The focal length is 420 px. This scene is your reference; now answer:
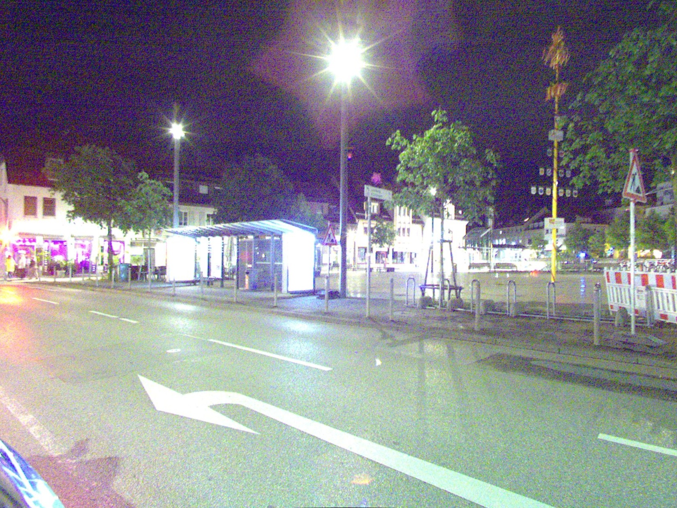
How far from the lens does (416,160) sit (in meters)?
11.7

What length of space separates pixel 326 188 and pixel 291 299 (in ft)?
141

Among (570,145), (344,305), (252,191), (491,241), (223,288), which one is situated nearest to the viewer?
(570,145)

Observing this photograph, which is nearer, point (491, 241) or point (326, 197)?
point (491, 241)

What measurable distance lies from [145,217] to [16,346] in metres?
18.2

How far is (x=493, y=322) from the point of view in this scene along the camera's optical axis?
8819mm

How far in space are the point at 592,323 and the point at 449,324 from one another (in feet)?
9.25

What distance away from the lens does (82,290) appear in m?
20.4

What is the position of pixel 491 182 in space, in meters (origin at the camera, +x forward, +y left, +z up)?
(12.24, -4.49, 2.04)

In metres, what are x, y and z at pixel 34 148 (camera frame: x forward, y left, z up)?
(36.21, 25.52, 8.61)

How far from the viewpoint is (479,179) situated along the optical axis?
36.8ft

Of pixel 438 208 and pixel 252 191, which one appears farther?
pixel 252 191

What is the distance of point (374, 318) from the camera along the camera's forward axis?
31.7ft

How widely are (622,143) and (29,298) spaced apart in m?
19.3

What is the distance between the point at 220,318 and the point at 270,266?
8233mm

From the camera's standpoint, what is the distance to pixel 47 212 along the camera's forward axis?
34283 millimetres

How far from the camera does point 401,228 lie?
57124 millimetres

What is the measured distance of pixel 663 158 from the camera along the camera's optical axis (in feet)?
25.8

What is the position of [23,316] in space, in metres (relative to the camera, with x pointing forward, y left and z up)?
(10.79, 7.87, -1.51)

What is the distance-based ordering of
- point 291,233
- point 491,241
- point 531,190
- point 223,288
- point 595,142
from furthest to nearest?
1. point 491,241
2. point 531,190
3. point 223,288
4. point 291,233
5. point 595,142

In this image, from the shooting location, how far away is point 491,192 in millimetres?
11030

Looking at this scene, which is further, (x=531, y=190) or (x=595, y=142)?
(x=531, y=190)

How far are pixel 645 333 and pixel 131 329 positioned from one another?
32.1 feet
